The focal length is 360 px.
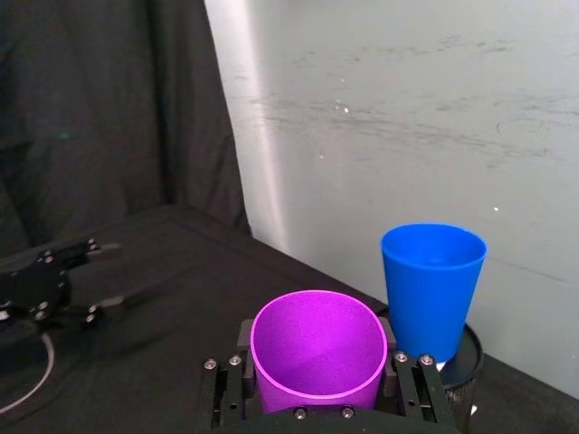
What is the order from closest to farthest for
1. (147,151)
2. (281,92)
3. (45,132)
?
(45,132)
(147,151)
(281,92)

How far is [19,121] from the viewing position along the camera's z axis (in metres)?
0.654

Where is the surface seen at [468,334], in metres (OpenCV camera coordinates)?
(0.132, 0.086, 0.261)

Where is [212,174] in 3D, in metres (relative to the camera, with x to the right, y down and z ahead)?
(-0.195, -0.111, 0.906)

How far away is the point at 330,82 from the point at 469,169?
0.344m

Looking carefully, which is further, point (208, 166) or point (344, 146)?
point (208, 166)

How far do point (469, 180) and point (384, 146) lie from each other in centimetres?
17.6

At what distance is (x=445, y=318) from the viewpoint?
215 millimetres

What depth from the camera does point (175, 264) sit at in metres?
0.594

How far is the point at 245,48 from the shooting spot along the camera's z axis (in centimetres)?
93.2

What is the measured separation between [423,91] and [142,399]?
23.59 inches

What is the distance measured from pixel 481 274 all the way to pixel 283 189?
22.73 inches

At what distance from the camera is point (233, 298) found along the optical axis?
1.616 ft

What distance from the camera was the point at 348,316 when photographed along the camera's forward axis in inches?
6.31

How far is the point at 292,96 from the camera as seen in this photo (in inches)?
34.31

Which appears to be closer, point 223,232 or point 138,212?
point 223,232

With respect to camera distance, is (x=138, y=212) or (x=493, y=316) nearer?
(x=493, y=316)

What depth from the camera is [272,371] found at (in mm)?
164

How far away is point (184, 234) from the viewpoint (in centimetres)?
69.6

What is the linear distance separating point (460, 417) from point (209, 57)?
33.03 inches

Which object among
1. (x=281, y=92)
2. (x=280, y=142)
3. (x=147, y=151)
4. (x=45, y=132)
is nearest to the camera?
(x=45, y=132)

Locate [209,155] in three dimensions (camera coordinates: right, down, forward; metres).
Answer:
(-0.199, -0.157, 0.894)

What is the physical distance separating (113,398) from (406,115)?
608mm
